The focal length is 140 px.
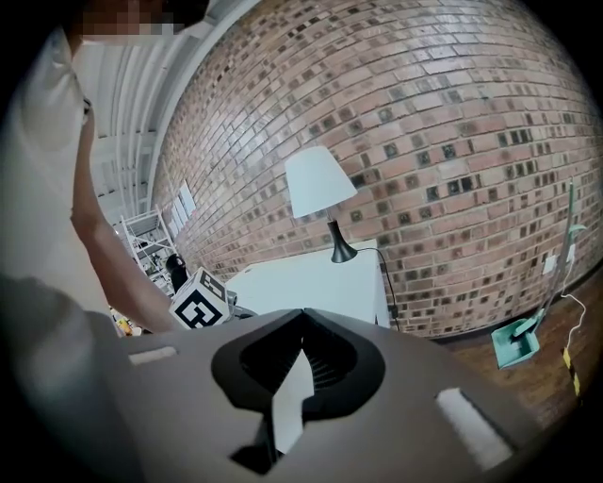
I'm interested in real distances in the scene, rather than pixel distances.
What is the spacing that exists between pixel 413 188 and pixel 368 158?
7.22 inches

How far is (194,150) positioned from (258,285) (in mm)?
1098

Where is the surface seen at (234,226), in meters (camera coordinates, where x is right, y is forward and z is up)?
(-0.454, 0.888, 0.081)

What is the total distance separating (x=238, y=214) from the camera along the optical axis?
2.687 feet

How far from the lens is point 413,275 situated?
49.2 cm

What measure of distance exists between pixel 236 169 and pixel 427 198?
0.882 meters

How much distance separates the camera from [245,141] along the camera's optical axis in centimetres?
60.6

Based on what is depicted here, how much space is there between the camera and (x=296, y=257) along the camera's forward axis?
2.311 feet

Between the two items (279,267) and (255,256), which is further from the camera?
(255,256)

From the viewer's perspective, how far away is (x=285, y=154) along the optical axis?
1.800 ft

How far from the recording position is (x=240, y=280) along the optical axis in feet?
2.296

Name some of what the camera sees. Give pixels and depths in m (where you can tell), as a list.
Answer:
- table [310,282]: 0.421 m
- teal dustpan [517,341]

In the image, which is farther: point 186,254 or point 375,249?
point 186,254

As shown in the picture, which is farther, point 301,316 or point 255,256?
point 255,256

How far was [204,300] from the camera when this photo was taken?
154 millimetres

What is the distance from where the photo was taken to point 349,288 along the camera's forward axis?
1.058ft

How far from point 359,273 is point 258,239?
624mm

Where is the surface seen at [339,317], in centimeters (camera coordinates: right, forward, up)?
(2.6, 8.8, -5.4)
